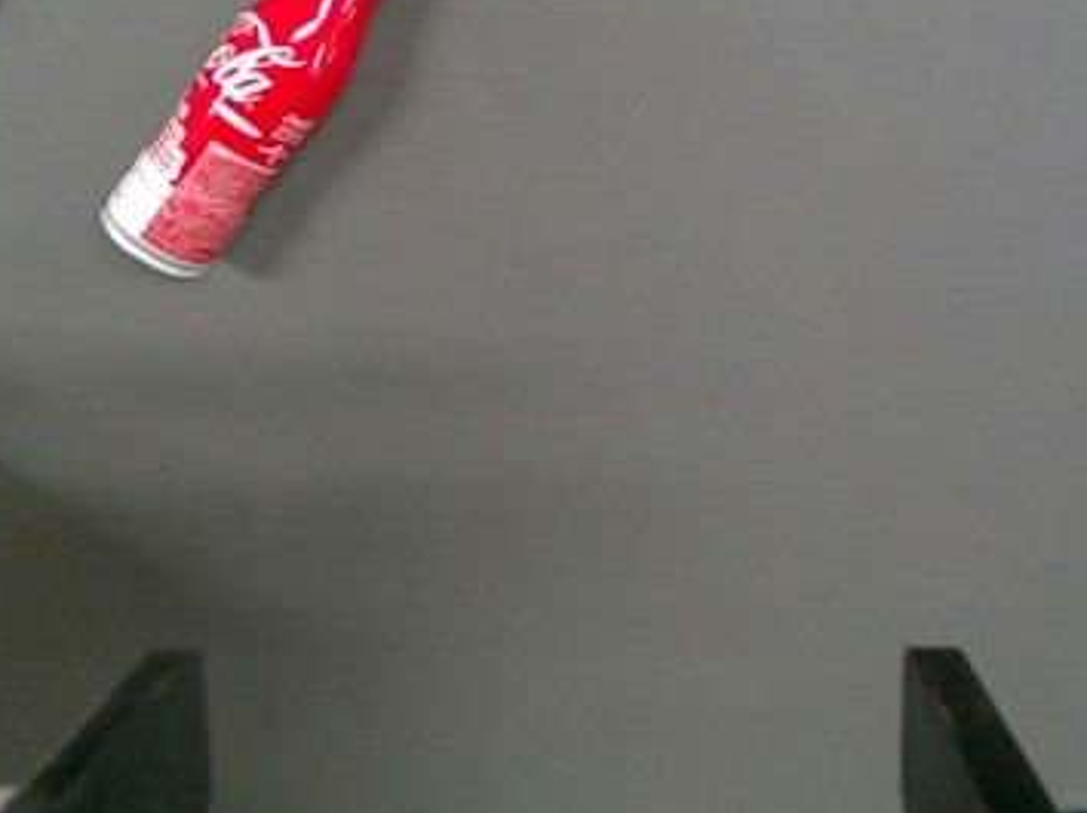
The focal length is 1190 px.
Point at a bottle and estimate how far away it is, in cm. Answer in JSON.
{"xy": [271, 81], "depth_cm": 49.9}
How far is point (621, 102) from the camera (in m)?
0.546
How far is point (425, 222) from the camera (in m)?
0.558
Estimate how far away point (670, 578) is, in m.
0.590
